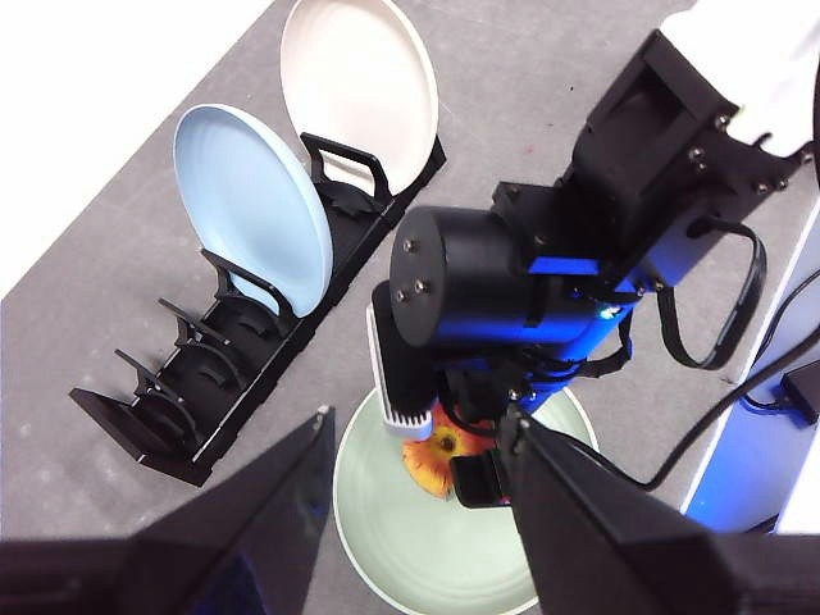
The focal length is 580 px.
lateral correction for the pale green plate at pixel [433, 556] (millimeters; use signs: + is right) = 10
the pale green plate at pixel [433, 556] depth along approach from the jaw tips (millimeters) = 223
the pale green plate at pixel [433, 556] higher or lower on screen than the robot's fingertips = lower
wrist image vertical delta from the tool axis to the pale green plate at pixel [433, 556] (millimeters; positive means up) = -249
